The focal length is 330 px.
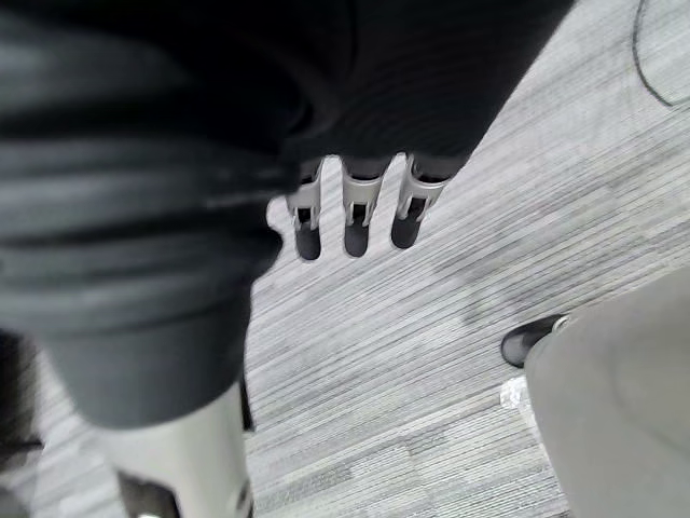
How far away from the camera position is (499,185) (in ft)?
1.79

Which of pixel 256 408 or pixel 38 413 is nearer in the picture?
pixel 256 408

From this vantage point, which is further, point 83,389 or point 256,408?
point 256,408

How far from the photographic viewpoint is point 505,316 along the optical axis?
0.52 metres

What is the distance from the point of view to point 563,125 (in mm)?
524

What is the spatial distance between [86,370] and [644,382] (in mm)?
221

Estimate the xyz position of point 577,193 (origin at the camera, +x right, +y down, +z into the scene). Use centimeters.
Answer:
(37.7, -12.1, 50.6)

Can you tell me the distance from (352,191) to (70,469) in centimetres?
113.1

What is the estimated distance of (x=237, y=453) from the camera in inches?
2.81

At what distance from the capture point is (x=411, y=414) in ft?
1.82

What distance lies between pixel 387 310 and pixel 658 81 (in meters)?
0.55

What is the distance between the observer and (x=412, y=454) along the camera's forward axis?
0.55m

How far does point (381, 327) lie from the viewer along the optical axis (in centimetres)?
59.1

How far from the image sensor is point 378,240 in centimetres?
61.2

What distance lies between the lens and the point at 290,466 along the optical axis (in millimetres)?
629

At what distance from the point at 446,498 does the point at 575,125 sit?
0.63 metres

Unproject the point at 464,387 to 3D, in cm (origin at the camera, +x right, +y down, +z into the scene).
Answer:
(21.0, 19.0, 53.0)

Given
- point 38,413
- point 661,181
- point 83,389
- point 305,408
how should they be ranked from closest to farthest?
point 83,389 < point 661,181 < point 305,408 < point 38,413

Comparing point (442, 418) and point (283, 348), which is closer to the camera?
point (442, 418)

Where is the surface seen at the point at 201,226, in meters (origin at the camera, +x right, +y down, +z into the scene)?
(-0.018, -0.006, 0.045)

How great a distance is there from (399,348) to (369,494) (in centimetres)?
26.0

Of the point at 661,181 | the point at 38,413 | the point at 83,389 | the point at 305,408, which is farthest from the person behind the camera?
the point at 38,413

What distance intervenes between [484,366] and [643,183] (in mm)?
359
